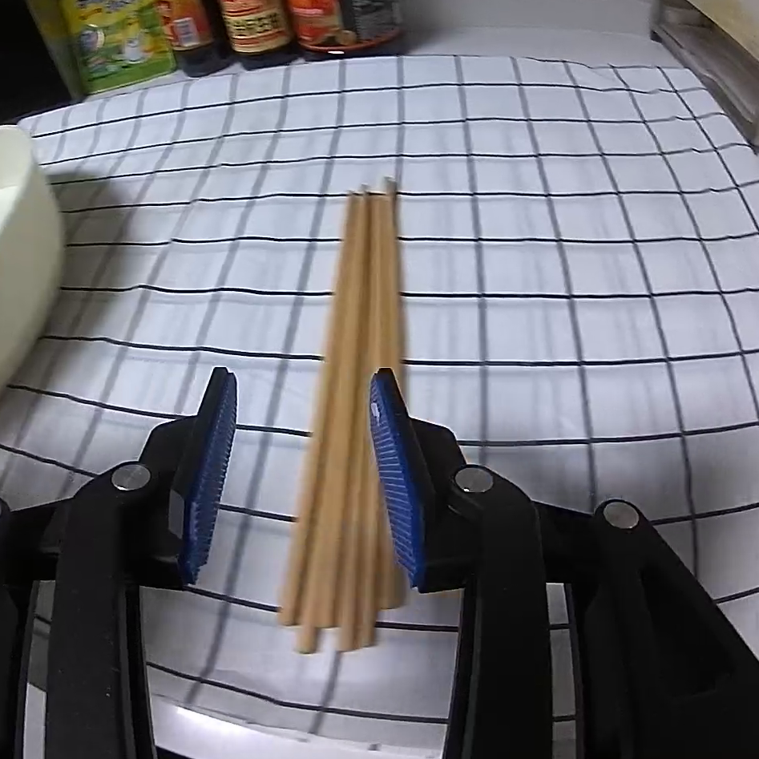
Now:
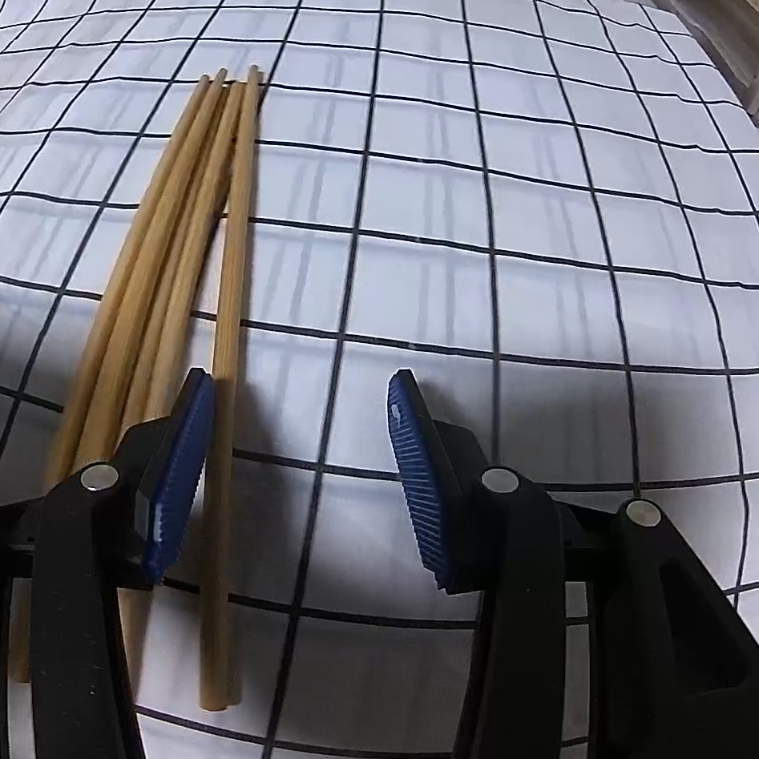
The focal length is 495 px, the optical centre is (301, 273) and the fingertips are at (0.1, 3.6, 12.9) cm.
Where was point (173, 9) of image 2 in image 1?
[301, 130]
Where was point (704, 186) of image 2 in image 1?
[717, 220]
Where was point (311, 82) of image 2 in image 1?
[428, 188]
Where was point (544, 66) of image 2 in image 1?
[591, 147]
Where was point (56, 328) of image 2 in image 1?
[290, 383]
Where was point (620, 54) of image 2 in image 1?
[647, 121]
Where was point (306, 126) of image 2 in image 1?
[432, 223]
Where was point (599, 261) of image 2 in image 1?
[643, 292]
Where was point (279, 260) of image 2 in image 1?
[435, 321]
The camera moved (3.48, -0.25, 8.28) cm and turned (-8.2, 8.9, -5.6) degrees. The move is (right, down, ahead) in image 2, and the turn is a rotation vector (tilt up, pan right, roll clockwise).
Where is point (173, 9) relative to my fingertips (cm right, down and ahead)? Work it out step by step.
Same point in image 1: (301, 130)
Lens distortion: too large to triangulate
Depth: about 26.2 cm
Right of the camera: about -7.8 cm
Down from the camera: about -16.0 cm
Offset = (right, down, depth) - fingertips = (-7.8, -16.0, 26.2) - (0.1, 3.6, 12.9) = (-7.9, -19.6, 13.3) cm
Between the fingers? no
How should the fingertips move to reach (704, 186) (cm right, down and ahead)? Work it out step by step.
Same point in image 1: (717, 220)
Lens distortion: too large to triangulate
Depth: about 16.9 cm
Right of the camera: about 18.5 cm
Down from the camera: about -4.0 cm
Offset = (right, down, depth) - fingertips = (18.5, -4.0, 16.9) - (0.1, 3.6, 12.9) = (18.4, -7.6, 4.0) cm
Between the fingers? no
